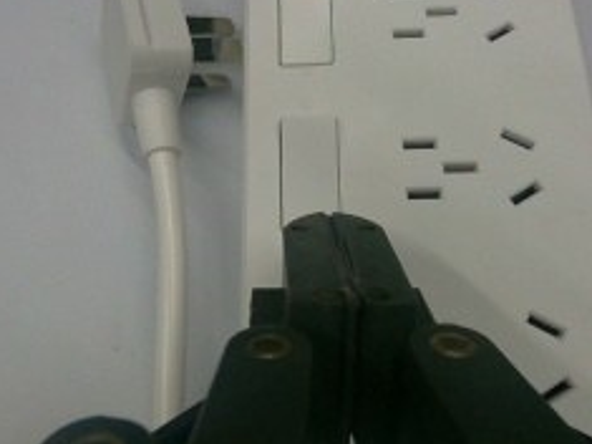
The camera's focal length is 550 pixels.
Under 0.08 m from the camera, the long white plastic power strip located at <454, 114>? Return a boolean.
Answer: False
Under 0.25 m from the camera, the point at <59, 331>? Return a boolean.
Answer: True
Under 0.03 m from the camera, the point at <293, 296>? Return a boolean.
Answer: False
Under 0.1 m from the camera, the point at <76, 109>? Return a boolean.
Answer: False
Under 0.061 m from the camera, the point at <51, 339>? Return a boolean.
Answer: False
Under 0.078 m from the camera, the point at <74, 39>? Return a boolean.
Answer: False
